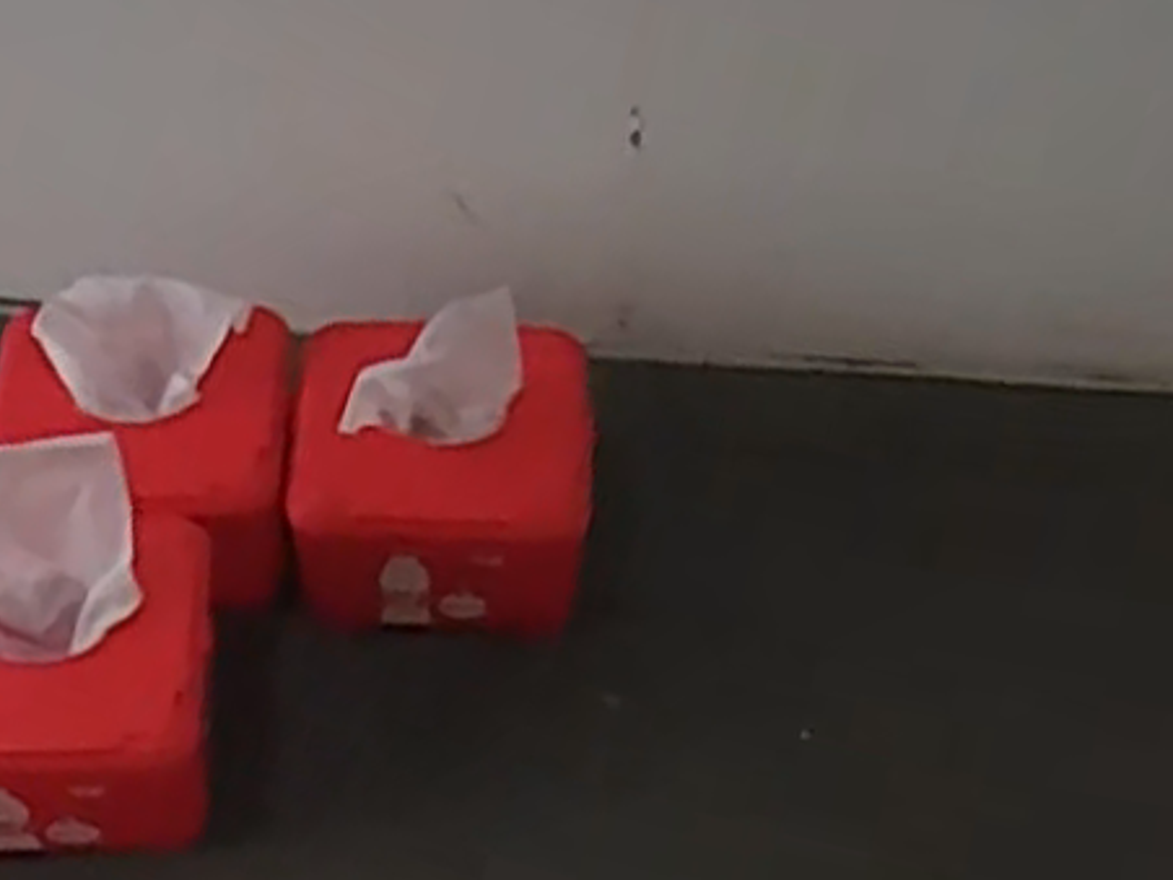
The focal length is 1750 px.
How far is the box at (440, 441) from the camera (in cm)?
76.7
